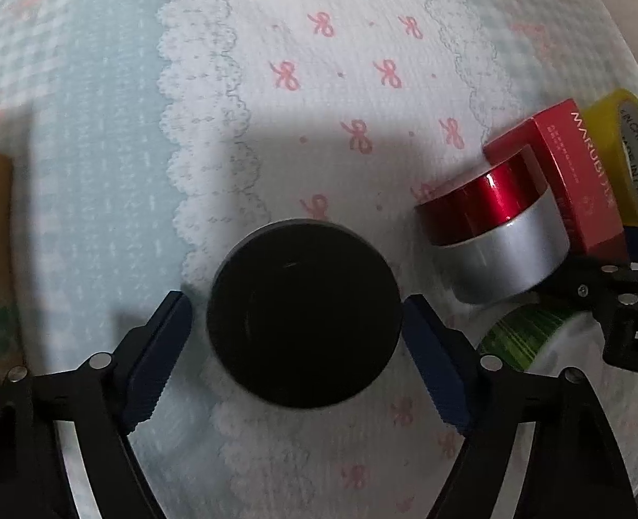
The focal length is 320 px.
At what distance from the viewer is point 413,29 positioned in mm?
116

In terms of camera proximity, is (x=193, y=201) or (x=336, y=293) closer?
(x=336, y=293)

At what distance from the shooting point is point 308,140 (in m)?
0.109

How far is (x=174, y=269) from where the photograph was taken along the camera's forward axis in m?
0.103

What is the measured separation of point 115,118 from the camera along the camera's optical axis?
98mm

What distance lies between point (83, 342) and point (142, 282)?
3.9 centimetres

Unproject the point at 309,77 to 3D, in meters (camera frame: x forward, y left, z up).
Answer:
(0.109, 0.003, 0.070)

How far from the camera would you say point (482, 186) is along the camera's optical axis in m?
0.081

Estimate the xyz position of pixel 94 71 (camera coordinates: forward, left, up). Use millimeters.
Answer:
(96, 98, 79)

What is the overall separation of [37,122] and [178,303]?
110 millimetres

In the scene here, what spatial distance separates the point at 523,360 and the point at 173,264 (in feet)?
0.414

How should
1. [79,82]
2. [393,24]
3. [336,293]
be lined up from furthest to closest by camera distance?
[393,24], [79,82], [336,293]

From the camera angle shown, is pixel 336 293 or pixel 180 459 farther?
pixel 180 459

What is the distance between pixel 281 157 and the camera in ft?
0.353

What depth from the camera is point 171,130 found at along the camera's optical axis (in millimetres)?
102

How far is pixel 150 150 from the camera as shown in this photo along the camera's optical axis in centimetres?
10.1

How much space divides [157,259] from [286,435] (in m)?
0.080

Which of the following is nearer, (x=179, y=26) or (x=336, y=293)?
(x=336, y=293)

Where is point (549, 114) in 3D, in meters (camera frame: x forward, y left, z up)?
(0.086, -0.087, 0.049)

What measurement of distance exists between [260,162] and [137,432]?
117 mm

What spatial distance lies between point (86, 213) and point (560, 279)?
0.183 m

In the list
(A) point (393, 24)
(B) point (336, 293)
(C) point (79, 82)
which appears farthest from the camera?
(A) point (393, 24)

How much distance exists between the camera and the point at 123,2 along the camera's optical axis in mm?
96
